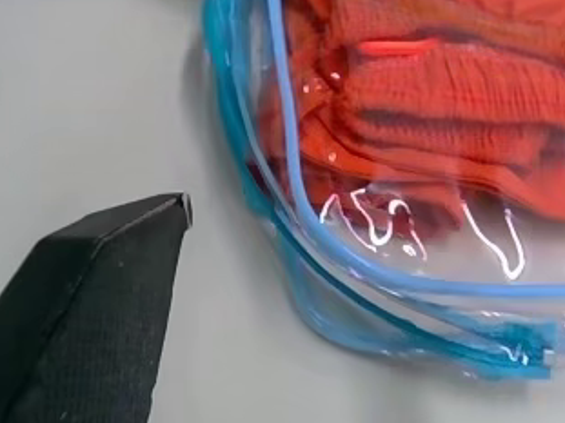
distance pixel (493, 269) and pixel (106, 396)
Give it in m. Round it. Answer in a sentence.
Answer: From pixel (493, 269) to pixel (106, 396) it is 0.15 m.
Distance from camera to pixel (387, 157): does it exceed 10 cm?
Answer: Yes.
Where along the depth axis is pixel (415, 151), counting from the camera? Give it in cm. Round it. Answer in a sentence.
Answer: Looking through the camera, pixel (415, 151) is about 21 cm away.
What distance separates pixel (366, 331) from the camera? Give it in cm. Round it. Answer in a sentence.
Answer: In camera coordinates, pixel (366, 331) has a depth of 20 cm.
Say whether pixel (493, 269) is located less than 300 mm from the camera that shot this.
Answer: Yes.
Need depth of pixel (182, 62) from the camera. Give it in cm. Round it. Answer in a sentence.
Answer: From the viewpoint of this photo, pixel (182, 62) is 27 cm away.
